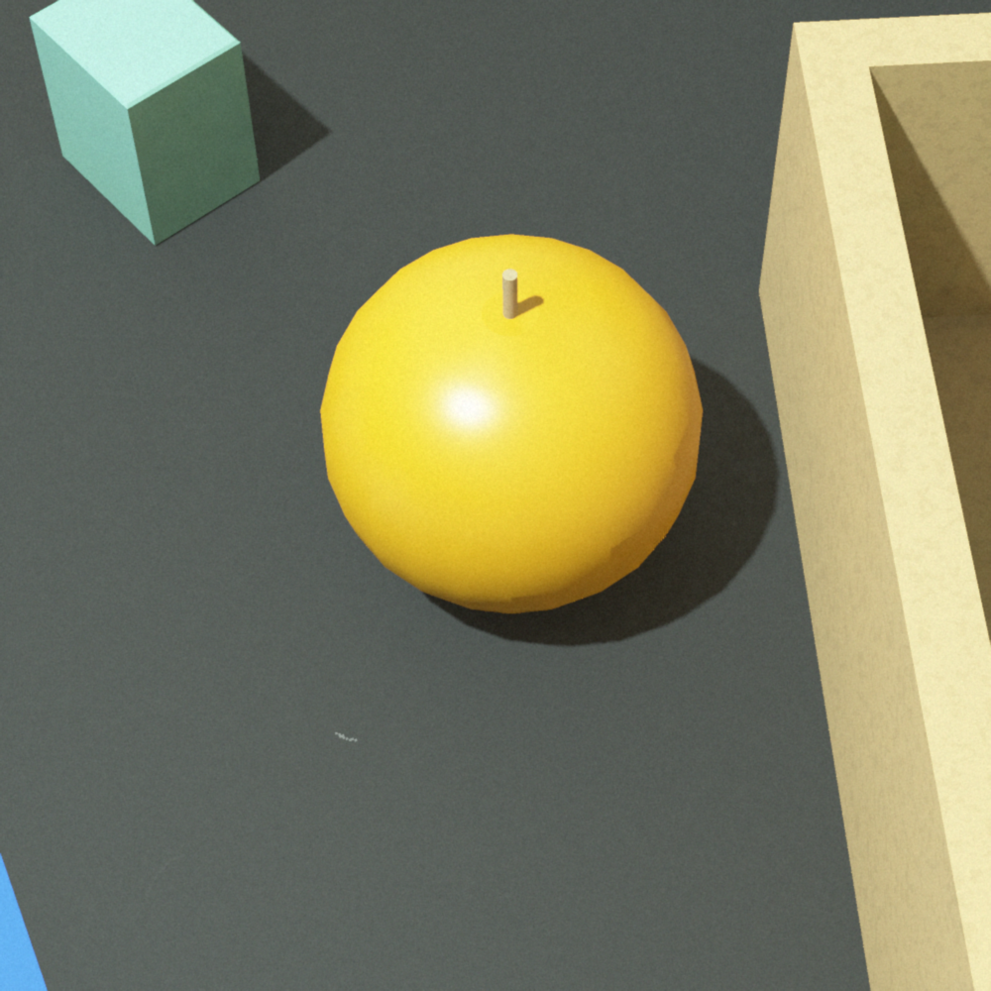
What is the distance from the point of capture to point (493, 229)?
1.586 feet

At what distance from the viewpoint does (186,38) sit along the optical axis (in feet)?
1.502

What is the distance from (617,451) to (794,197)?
6.8 cm

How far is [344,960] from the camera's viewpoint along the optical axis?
390 mm

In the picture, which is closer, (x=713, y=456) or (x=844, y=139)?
(x=844, y=139)

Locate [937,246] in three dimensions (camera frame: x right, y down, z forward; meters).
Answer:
(0.086, -0.049, 0.446)

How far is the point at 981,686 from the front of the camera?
33.3 centimetres

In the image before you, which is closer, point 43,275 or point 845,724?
point 845,724

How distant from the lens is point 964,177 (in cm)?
43.1

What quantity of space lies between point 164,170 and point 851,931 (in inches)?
8.07

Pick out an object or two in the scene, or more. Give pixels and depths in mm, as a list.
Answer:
- block (149, 106): 452 mm

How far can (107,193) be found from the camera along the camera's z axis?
487 mm

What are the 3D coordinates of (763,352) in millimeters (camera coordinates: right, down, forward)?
(54, -29, 464)

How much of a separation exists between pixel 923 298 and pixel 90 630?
177mm

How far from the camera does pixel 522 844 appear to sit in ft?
1.320

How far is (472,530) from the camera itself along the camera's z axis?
0.387 m

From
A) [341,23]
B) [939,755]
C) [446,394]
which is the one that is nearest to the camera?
[939,755]

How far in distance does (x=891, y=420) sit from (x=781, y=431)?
9.2cm
